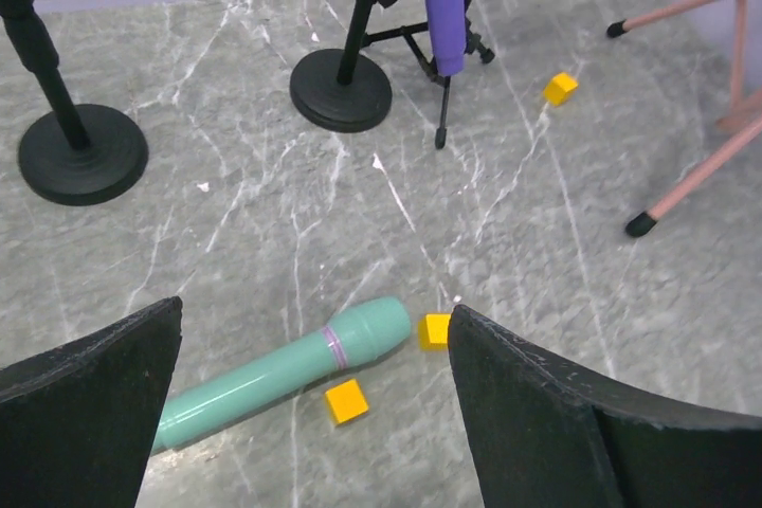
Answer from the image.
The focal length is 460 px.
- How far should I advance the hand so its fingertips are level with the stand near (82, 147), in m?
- Something like 0.251 meters.
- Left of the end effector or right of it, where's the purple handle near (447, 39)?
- Confirmed: right.
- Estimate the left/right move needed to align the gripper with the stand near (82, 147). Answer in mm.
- Should be 222 millimeters left.
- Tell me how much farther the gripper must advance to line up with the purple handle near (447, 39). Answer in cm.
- 33.2 centimeters more.
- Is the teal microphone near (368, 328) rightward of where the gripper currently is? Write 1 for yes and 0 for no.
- 1
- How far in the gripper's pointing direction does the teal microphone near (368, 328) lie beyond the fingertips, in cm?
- 9.8 centimeters from the fingertips.
